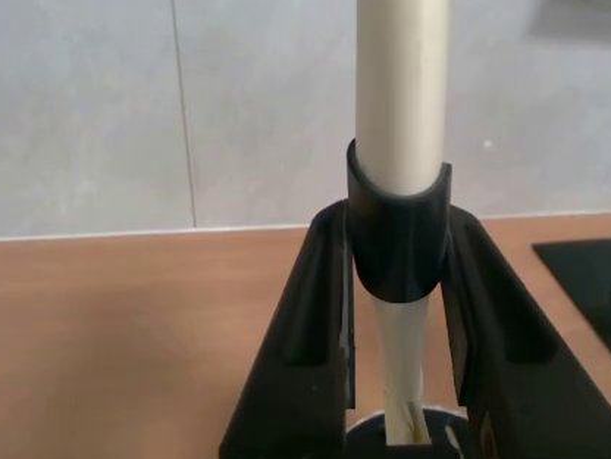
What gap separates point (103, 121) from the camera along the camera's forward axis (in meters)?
0.576

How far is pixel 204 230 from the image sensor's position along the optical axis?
0.672 metres

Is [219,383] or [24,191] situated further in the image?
[24,191]

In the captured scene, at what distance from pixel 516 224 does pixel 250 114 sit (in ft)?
1.518

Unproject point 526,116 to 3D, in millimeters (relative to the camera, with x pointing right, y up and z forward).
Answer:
(319, 163, 656)

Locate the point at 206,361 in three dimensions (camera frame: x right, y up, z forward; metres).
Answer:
(-0.102, -0.138, 0.510)

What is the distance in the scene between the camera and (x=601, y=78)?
2.067 ft

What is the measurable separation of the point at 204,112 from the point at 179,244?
0.573 ft

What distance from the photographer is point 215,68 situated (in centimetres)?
54.7

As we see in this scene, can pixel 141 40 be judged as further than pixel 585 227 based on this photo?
No

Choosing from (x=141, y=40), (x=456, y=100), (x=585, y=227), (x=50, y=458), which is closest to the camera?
(x=50, y=458)

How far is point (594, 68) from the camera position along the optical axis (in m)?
0.617

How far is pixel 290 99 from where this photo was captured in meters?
0.582

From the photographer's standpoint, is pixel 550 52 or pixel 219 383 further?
pixel 550 52

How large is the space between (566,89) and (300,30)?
0.386 m

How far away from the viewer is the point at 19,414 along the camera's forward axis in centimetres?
45.2

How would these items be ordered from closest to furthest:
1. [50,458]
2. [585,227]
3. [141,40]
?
[50,458]
[141,40]
[585,227]

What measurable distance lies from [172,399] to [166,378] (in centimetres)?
2.4

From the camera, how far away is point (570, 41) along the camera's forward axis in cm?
58.6

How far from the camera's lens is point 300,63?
554mm

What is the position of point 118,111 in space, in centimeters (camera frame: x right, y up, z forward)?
(-21.0, 13.4, 56.9)

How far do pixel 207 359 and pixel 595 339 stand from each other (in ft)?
1.581

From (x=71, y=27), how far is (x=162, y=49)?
8.5 centimetres
